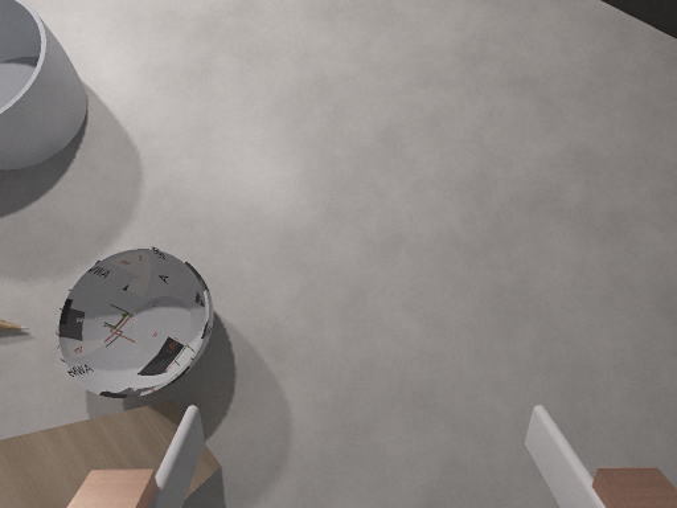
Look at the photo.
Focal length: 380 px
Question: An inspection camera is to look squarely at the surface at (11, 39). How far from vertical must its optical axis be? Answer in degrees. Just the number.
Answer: 79

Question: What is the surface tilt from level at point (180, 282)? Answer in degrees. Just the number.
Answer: 45

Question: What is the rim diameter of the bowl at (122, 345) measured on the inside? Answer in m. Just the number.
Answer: 0.114

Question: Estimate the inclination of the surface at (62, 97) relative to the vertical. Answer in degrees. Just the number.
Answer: 7

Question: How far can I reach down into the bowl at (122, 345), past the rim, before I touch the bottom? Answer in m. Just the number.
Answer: 0.053

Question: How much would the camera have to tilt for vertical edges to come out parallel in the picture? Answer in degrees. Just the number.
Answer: 74

